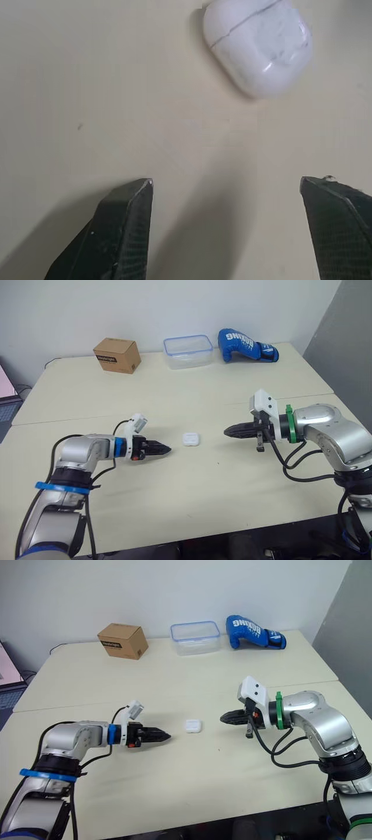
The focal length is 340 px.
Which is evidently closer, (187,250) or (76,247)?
(76,247)

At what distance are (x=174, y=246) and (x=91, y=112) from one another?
0.047m

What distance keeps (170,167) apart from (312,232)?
0.158ft

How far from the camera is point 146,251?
94 millimetres

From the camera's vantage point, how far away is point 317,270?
0.397ft

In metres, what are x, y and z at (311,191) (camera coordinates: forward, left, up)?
(0.090, -0.034, -0.014)

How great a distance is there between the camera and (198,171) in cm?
11.8

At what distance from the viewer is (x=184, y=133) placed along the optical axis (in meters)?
0.120

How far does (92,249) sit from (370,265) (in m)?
0.054

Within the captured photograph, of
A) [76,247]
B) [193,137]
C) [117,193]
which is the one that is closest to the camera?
[76,247]

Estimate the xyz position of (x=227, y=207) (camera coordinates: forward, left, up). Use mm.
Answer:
(116, -14, -23)

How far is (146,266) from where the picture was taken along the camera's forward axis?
9.4cm

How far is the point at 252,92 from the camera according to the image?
0.449ft

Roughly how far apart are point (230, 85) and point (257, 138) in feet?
0.079

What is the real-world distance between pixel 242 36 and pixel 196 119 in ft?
0.118

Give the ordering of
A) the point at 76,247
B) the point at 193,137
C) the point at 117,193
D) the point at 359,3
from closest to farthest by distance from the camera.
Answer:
the point at 76,247 < the point at 117,193 < the point at 193,137 < the point at 359,3

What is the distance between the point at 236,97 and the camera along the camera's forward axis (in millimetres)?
138

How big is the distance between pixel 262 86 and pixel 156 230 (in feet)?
0.231

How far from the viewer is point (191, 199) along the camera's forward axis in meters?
0.109

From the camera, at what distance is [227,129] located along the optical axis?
0.429ft

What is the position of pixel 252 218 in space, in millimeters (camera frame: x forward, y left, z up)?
(120, -24, -28)

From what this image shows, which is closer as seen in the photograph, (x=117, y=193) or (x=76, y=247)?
(x=76, y=247)
